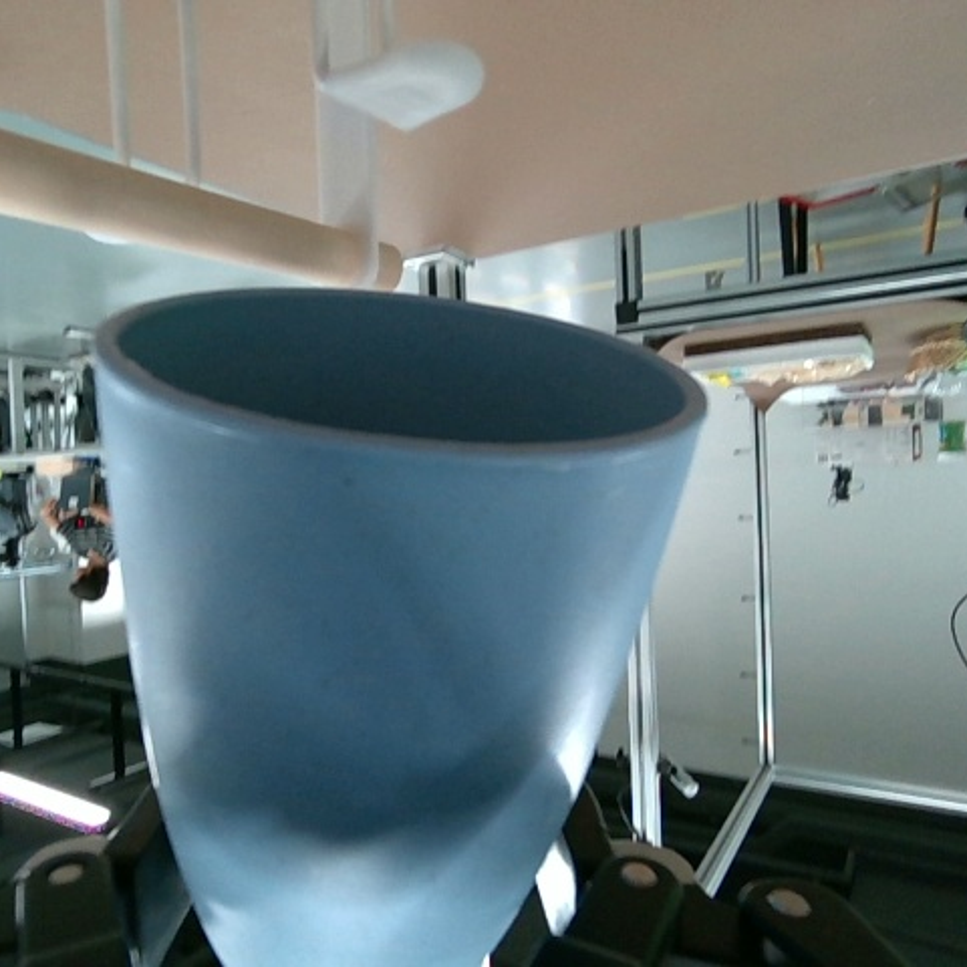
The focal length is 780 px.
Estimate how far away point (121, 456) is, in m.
0.084
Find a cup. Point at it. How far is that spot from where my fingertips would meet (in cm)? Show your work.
Where the fingertips would meet: pixel (374, 787), depth ≈ 16.4 cm
Cup: pixel (397, 504), depth ≈ 7.4 cm
Forward = object depth - fingertip depth = 7.4 - 16.4 = -9.0 cm
Right of the fingertips ≈ 0.8 cm
Down from the fingertips ≈ -6.1 cm
Distance = √(forward² + right² + down²) = √((-9.0)² + 0.8² + (-6.1)²) = 10.9 cm
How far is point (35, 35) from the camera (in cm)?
37.8
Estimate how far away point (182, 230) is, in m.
0.151
